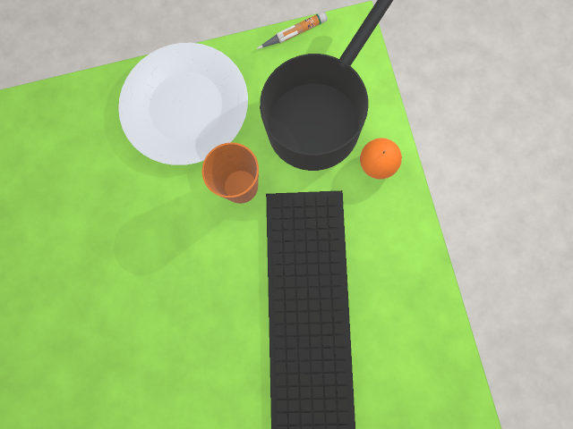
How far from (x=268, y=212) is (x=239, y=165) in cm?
9.3

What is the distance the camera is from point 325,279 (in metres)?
0.721

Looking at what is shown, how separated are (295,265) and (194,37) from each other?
1.231m

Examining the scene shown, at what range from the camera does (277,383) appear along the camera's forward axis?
69.6cm

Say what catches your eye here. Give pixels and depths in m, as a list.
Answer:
- cup [232,172]: 0.774 m
- plate [183,103]: 0.804 m
- keyboard [309,312]: 0.716 m
- marker [296,29]: 0.805 m

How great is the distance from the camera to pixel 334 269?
28.48 inches

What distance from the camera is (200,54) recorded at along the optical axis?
808 millimetres

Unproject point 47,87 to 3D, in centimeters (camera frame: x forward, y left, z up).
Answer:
(82.8, 44.7, 23.8)

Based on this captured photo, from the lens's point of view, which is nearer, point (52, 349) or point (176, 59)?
point (52, 349)

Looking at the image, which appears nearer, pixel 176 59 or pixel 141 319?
pixel 141 319

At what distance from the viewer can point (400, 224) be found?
748mm

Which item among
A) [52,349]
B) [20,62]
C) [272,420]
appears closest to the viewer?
[272,420]

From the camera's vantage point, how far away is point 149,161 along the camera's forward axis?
2.596 ft

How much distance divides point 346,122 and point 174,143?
306 millimetres

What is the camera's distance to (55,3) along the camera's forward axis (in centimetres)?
170.4

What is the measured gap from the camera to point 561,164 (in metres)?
1.492

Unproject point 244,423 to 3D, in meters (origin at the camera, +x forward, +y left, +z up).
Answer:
(0.703, 0.066, -0.331)

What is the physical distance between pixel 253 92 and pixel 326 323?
426 mm
